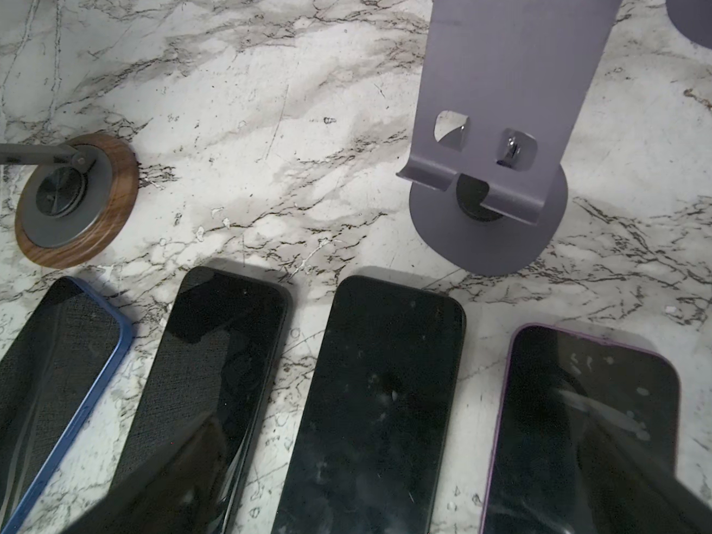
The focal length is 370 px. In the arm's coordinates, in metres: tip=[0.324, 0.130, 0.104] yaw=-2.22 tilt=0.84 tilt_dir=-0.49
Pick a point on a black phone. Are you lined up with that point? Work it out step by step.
Black phone: pixel (377, 412)
Spot straight below the gripper: (438, 413)
Error right in the picture ≈ -0.031 m
Error up in the picture ≈ 0.001 m
Picture right, in the arm's axes = (cos(yaw), sin(yaw)) = (cos(-2.22), sin(-2.22)) = (-0.605, -0.797)
Picture up, in the arm's axes = (-sin(yaw), cos(yaw)) = (0.797, -0.605)
Move = error right * picture right + error up * picture up = -0.031 * (-0.605, -0.797) + 0.001 * (0.797, -0.605) = (0.020, 0.024) m
Target = tip + move = (0.324, 0.130) + (0.020, 0.024) = (0.344, 0.154) m
Length of the move = sqrt(0.020^2 + 0.024^2) = 0.031 m
Lined up (within 0.02 m)? 0.031 >= 0.02, so no
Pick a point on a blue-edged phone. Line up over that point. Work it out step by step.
Blue-edged phone: pixel (37, 383)
Spot straight below the gripper: (438, 413)
Error right in the picture ≈ -0.243 m
Error up in the picture ≈ 0.011 m
Picture right, in the arm's axes = (cos(yaw), sin(yaw)) = (cos(-2.22), sin(-2.22)) = (-0.605, -0.797)
Picture up, in the arm's axes = (-sin(yaw), cos(yaw)) = (0.797, -0.605)
Move = error right * picture right + error up * picture up = -0.243 * (-0.605, -0.797) + 0.011 * (0.797, -0.605) = (0.156, 0.187) m
Target = tip + move = (0.324, 0.130) + (0.156, 0.187) = (0.480, 0.317) m
Length of the move = sqrt(0.156^2 + 0.187^2) = 0.244 m
Lined up to begin with (within 0.02 m)? 0.244 >= 0.02, so no
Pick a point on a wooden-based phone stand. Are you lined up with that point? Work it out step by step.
Wooden-based phone stand: pixel (75, 203)
Spot straight below the gripper: (438, 413)
Error right in the picture ≈ -0.243 m
Error up in the picture ≈ 0.118 m
Picture right, in the arm's axes = (cos(yaw), sin(yaw)) = (cos(-2.22), sin(-2.22)) = (-0.605, -0.797)
Picture up, in the arm's axes = (-sin(yaw), cos(yaw)) = (0.797, -0.605)
Move = error right * picture right + error up * picture up = -0.243 * (-0.605, -0.797) + 0.118 * (0.797, -0.605) = (0.241, 0.122) m
Target = tip + move = (0.324, 0.130) + (0.241, 0.122) = (0.565, 0.252) m
Length of the move = sqrt(0.241^2 + 0.122^2) = 0.270 m
Lined up (within 0.02 m)? 0.270 >= 0.02, so no
